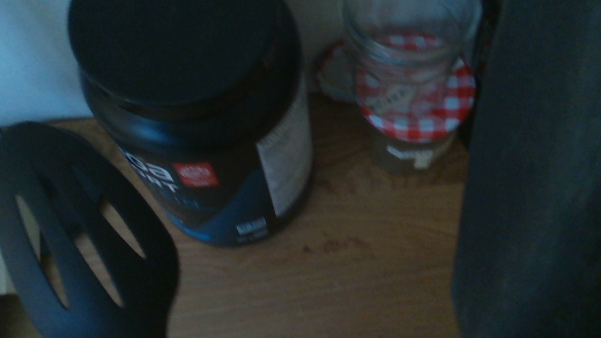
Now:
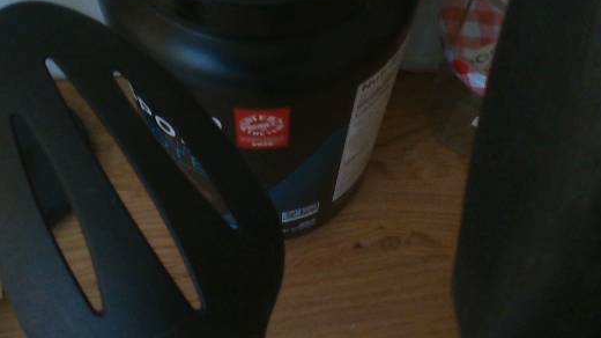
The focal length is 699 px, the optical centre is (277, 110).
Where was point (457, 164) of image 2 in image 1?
[386, 182]
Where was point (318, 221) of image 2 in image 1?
[270, 231]
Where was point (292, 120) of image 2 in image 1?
[215, 169]
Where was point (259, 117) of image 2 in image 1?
[190, 168]
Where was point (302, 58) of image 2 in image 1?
[209, 131]
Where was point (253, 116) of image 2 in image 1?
[186, 167]
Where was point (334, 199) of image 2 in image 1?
[278, 215]
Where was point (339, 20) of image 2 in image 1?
[230, 107]
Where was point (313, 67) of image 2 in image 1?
[219, 136]
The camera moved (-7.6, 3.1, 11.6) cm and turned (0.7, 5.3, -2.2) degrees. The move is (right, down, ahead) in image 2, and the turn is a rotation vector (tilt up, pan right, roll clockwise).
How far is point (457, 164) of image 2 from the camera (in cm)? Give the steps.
Match in image 1: (386, 182)
Lens distortion: small
Corrected for the turn = (386, 182) rotated by (-0.7, -5.3, 2.2) degrees = (318, 193)
Shift in x = 318 - 457 = -139 px
Pixels from centre = 318 - 277 = 41 px
Depth = (focal length · move right - pixels from centre · move ahead) / shift = (699 · (-7.6) - 41 · 11.6) / (-139) = (-5312.4 - 475.6) / (-139) = -5788 / (-139) = 41.6 cm
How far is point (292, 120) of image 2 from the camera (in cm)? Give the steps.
Match in image 1: (215, 169)
Lens distortion: small
Corrected for the turn = (215, 169) rotated by (-0.7, -5.3, 2.2) degrees = (147, 175)
Shift in x = 147 - 292 = -145 px
Pixels from centre = 147 - 277 = -130 px
Depth = (focal length · move right - pixels from centre · move ahead) / shift = (699 · (-7.6) - (-130) · 11.6) / (-145) = (-5312.4 - (-1508)) / (-145) = -3804.4 / (-145) = 26.2 cm
